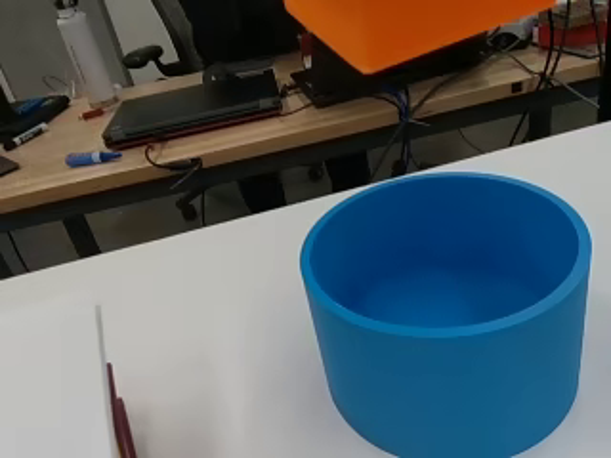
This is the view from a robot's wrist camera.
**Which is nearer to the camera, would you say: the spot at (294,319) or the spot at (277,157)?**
spot at (294,319)

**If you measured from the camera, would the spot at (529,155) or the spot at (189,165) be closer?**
spot at (529,155)

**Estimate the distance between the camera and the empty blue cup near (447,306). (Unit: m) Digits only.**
0.43

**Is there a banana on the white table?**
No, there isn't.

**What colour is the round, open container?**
Blue.

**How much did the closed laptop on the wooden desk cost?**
The photo can't tell me that.

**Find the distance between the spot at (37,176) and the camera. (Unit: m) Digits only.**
1.12

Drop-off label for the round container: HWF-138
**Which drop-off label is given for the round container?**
The round container's drop-off label is HWF-138.

